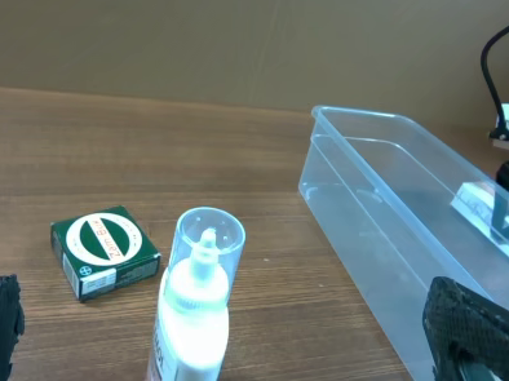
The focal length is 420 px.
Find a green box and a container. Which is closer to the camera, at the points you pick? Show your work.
Green box: at (109, 256), depth ≈ 30.8 cm
Container: at (358, 198), depth ≈ 37.0 cm
Depths: 30.8 < 37.0
Answer: green box
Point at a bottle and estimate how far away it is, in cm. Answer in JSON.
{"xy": [208, 239], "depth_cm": 17.7}
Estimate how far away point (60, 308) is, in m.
0.289
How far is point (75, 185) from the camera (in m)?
0.413
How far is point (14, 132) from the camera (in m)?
0.471
